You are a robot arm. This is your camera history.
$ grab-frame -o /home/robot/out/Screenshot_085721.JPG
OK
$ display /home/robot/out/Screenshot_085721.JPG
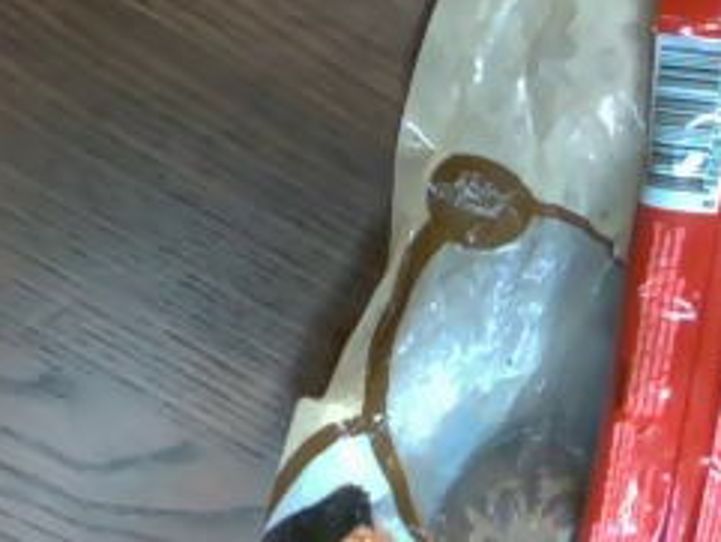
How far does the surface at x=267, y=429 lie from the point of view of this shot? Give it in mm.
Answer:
248
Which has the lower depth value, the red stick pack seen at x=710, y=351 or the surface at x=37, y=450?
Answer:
red stick pack seen at x=710, y=351
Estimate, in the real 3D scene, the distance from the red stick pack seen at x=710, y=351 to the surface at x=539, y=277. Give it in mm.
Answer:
41
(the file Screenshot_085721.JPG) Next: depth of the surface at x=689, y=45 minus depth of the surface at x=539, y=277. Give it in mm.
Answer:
-41
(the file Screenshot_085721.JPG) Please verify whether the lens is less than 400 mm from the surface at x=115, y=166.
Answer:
Yes
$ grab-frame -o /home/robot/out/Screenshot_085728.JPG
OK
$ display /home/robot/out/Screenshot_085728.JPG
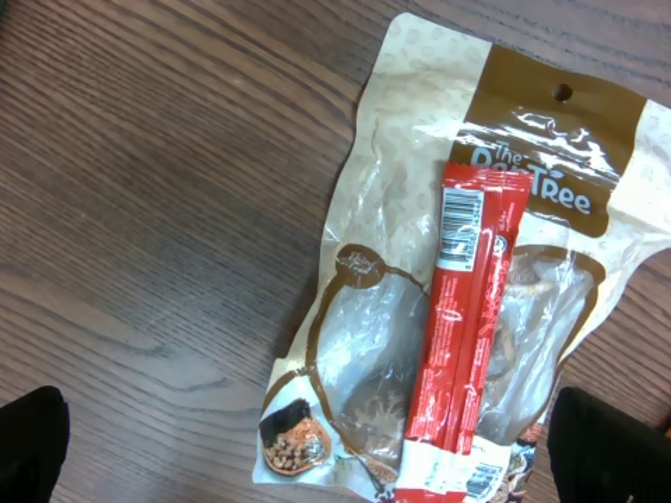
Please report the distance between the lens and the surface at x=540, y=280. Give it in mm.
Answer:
197
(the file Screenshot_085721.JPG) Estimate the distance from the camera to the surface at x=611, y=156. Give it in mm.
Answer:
196
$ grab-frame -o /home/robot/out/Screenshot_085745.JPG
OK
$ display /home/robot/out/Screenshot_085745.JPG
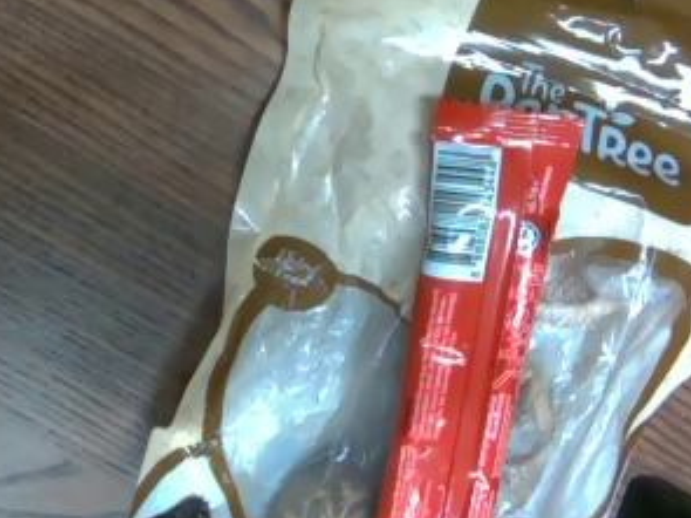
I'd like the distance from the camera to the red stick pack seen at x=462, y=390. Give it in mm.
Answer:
199
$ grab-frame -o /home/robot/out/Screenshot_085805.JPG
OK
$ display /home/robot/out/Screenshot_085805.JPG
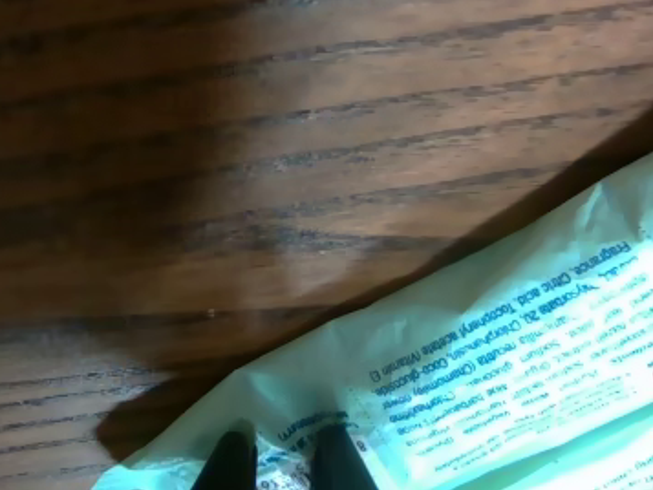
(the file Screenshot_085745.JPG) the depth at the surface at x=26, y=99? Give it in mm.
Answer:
201
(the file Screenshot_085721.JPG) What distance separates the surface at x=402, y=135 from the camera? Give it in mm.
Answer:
214
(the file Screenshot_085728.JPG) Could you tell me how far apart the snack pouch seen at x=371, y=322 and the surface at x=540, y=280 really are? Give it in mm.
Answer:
76
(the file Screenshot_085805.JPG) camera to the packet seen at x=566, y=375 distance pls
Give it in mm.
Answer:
89
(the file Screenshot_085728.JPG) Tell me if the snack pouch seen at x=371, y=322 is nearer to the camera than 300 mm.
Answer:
Yes
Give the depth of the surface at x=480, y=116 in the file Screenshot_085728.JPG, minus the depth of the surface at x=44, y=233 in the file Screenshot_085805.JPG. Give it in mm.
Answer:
112
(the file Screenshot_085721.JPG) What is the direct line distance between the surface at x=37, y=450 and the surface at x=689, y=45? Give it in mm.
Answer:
185
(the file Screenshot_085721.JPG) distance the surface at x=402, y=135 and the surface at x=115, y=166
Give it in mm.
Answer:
67
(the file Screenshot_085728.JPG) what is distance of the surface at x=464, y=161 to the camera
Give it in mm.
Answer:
189
